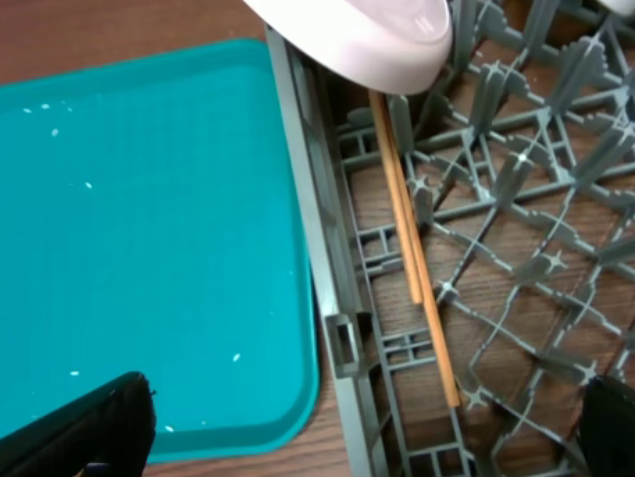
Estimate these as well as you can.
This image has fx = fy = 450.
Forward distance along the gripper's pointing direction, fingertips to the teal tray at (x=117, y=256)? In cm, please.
About 23.4 centimetres along the axis.
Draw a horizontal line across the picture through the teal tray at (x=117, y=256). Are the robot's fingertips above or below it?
The robot's fingertips appear below the teal tray at (x=117, y=256) in the picture.
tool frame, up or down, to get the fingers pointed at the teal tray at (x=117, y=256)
It's down.
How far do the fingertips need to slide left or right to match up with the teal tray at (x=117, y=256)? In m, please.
Roughly 0.193 metres to the left.
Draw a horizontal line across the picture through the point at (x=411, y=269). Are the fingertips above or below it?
In the picture, the fingertips are below the point at (x=411, y=269).
